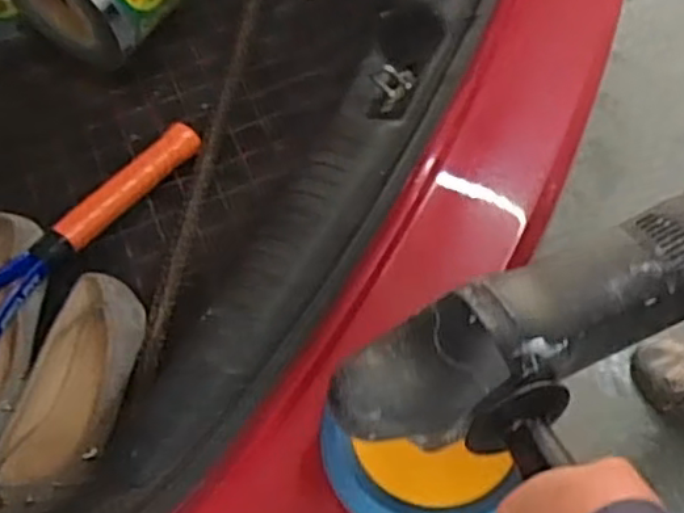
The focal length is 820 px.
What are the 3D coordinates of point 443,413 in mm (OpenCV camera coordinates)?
(59, 92, 478)

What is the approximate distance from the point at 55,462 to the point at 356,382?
1.287 ft

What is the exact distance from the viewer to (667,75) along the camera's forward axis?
1442 millimetres

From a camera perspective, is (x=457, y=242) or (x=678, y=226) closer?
(x=678, y=226)

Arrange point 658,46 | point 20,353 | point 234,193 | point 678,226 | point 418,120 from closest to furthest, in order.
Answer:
1. point 678,226
2. point 418,120
3. point 20,353
4. point 234,193
5. point 658,46

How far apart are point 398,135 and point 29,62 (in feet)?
1.714

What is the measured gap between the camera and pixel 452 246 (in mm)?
766

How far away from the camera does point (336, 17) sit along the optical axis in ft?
3.139

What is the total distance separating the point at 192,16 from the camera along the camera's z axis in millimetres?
982

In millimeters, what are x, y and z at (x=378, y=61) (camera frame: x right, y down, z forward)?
(34, -178, 742)

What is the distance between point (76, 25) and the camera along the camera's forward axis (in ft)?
2.879

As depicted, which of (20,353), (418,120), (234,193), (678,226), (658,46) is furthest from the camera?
(658,46)

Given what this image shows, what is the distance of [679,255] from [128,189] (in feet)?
1.729

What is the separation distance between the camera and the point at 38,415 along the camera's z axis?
742mm

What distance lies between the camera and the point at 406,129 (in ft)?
2.169

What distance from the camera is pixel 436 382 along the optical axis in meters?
0.477

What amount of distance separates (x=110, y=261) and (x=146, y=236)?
67mm

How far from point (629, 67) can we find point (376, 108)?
2.908 ft

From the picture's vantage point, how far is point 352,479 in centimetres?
52.0

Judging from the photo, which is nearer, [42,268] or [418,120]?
[418,120]

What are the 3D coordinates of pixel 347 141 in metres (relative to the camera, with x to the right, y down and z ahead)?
(0.005, -0.093, 0.656)

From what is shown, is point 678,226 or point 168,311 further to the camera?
point 168,311

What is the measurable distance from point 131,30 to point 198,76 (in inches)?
3.48
